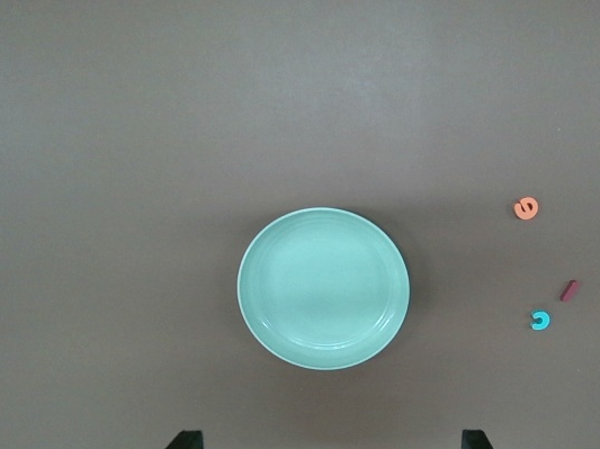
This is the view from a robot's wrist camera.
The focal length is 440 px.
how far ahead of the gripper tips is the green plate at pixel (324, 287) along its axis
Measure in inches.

Around 14.2 in forward.

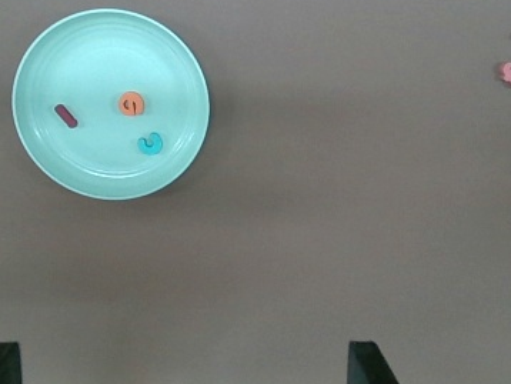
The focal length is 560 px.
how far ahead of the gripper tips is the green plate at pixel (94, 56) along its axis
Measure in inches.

Around 16.3 in forward.

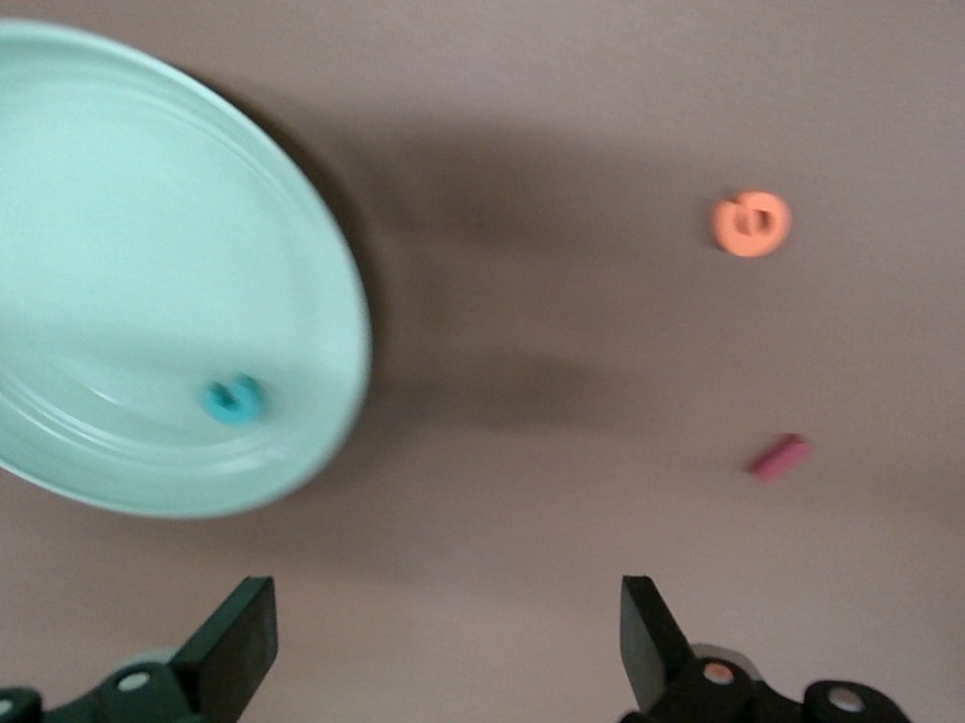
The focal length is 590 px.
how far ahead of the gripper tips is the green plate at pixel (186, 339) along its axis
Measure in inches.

Around 3.7 in forward.

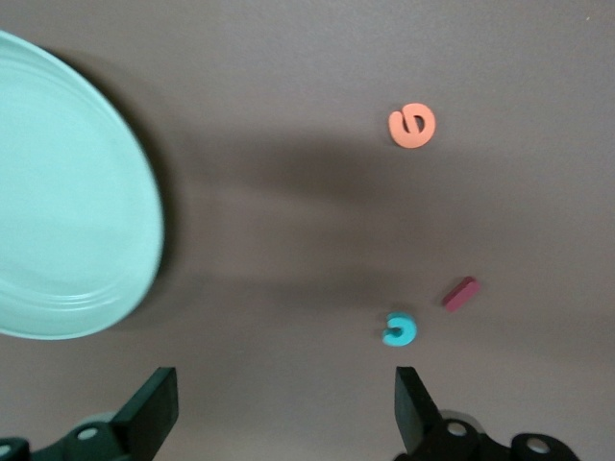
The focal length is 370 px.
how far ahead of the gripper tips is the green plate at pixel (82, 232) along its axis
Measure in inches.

Around 3.7 in forward.

